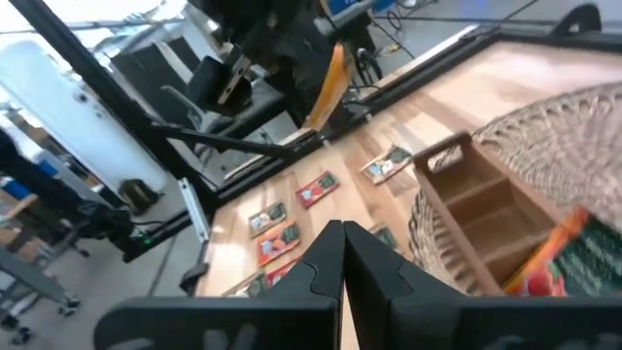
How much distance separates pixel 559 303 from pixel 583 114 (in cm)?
45.9

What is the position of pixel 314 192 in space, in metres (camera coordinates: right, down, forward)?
(0.005, 0.029, 0.567)

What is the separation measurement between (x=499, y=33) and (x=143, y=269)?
307.8cm

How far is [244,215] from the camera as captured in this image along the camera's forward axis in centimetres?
65.0

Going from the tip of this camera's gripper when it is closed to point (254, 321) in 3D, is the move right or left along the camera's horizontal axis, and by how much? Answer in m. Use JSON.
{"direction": "left", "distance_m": 0.017}

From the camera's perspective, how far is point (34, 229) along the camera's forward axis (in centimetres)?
374.6

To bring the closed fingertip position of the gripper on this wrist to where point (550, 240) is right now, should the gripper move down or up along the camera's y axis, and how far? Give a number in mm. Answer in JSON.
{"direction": "down", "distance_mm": 28}

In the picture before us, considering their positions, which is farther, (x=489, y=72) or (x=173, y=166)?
(x=173, y=166)

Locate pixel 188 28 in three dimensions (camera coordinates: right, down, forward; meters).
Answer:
(-1.737, -2.085, 4.414)

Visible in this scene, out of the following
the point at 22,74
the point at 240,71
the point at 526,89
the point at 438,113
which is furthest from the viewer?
the point at 22,74

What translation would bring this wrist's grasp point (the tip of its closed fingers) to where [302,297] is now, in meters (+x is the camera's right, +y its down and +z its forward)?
(-0.012, 0.004, -0.051)

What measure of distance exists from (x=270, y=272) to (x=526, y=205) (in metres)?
0.33

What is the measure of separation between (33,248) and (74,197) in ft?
13.97

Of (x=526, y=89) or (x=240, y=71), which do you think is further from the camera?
(x=526, y=89)

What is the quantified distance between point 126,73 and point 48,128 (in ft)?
3.54

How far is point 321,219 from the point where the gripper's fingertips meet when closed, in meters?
0.39

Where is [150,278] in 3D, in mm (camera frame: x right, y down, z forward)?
(-1335, 841, 2597)

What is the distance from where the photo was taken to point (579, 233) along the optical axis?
206 millimetres

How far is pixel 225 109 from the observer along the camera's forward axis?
0.29 m

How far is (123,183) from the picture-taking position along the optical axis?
3772mm

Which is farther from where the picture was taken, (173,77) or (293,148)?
(173,77)

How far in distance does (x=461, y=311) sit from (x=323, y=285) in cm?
3.2

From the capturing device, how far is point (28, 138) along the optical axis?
3854mm

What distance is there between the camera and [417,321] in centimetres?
4.8

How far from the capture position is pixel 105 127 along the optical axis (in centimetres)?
367.8

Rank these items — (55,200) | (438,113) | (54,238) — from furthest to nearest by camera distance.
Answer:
(54,238), (55,200), (438,113)

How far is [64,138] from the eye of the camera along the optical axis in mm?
3466
